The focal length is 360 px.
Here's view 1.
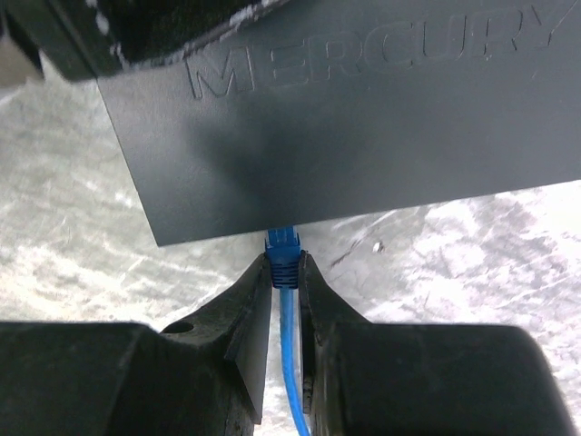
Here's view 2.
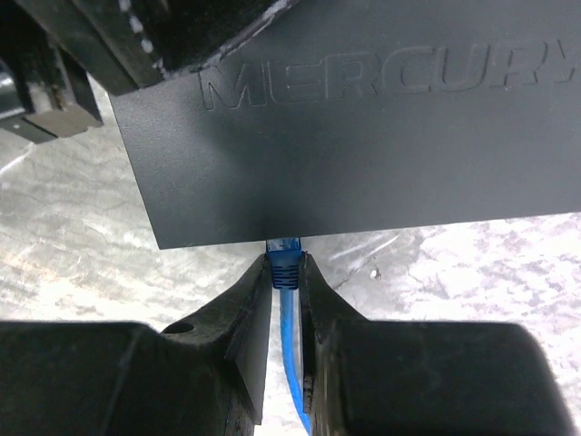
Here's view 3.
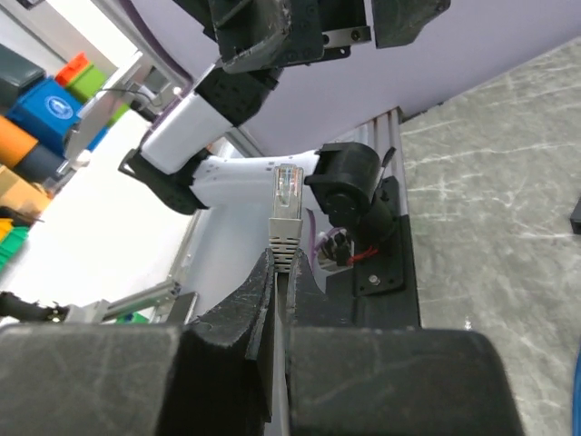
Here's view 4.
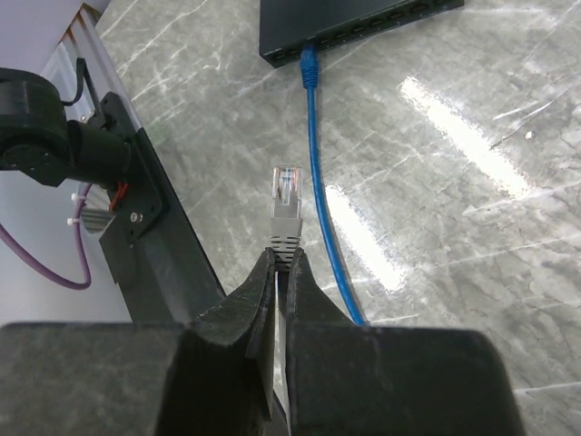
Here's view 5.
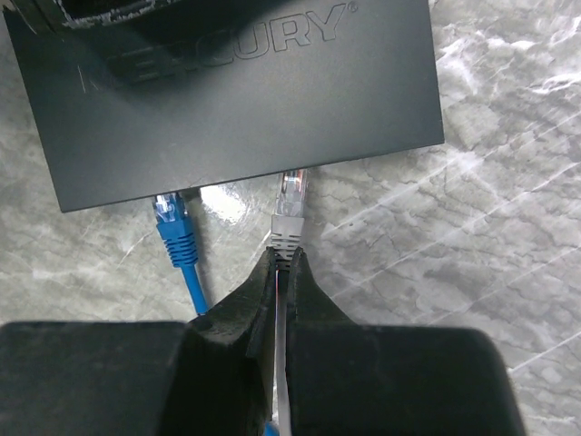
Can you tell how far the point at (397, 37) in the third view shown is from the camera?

0.189 m

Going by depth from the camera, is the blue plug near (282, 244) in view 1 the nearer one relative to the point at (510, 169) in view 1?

no

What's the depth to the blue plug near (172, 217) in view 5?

0.158 m

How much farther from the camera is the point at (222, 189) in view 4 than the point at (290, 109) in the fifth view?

0.209 m

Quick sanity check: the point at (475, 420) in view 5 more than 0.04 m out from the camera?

no

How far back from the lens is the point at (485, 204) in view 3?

0.431 m

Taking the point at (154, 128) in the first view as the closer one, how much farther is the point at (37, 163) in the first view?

0.029 m

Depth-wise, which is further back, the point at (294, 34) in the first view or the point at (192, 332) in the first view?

the point at (294, 34) in the first view

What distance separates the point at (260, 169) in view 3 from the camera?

0.468 m

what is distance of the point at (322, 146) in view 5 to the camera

0.132 m

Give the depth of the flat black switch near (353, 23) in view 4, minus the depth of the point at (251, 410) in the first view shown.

0.176 m

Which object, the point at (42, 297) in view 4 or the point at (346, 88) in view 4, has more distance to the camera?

the point at (42, 297) in view 4

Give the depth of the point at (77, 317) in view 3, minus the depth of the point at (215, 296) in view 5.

0.581 m

